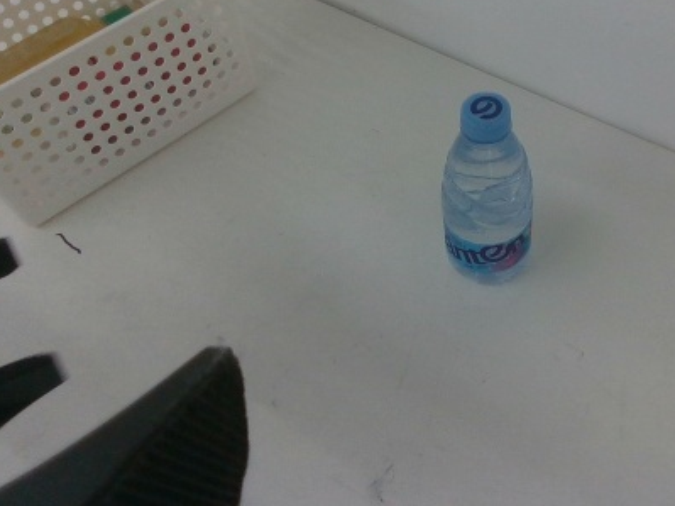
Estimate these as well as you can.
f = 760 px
**Question:** Tell me how far into the scene the bottle sits, measured from the camera. [m]
**Answer:** Approximately 0.499 m.

**Question:** To grasp the bottle, what opening width is needed (m)?
**Answer:** Approximately 0.060 m.

**Question:** What's the depth to the basket (m)?
**Answer:** Approximately 0.570 m.

